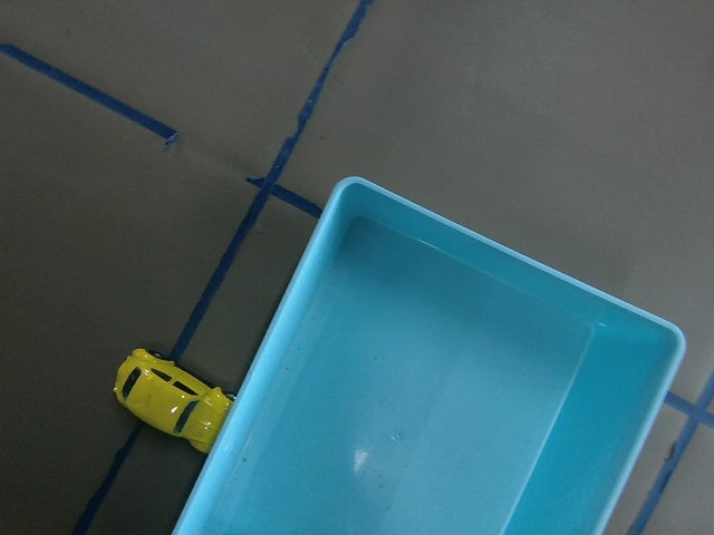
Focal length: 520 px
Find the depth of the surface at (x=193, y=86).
438mm.
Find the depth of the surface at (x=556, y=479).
392mm.
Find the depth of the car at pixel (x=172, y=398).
394mm.
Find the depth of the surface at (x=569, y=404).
420mm.
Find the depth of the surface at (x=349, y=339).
430mm.
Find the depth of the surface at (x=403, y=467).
426mm.
